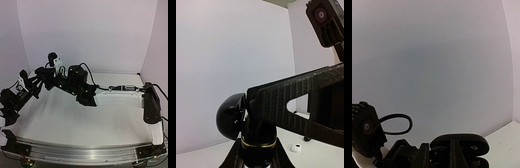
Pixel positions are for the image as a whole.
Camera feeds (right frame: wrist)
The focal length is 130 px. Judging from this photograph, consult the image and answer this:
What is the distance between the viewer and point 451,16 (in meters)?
0.449

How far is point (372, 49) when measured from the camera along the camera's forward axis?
0.386 meters

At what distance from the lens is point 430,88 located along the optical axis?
473mm

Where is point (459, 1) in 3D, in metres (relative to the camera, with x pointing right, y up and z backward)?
(0.095, 0.337, -0.447)

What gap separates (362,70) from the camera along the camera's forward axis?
0.386 metres

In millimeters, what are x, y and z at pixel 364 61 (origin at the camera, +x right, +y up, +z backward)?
(-244, 75, -384)

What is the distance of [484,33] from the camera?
505mm

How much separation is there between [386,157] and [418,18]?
43.0 cm

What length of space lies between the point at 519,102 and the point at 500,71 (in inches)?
8.58

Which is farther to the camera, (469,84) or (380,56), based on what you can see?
(469,84)

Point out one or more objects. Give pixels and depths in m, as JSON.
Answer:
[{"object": "small glossy black earbud", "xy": [437, 153], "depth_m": 0.091}]

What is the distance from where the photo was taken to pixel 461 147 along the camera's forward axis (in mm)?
98

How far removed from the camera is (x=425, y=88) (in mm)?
467

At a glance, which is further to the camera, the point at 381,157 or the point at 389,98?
the point at 389,98

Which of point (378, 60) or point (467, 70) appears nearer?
point (378, 60)

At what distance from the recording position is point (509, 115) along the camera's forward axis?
64.4 centimetres

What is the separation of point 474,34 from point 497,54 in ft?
0.515

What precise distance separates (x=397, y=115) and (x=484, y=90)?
389mm
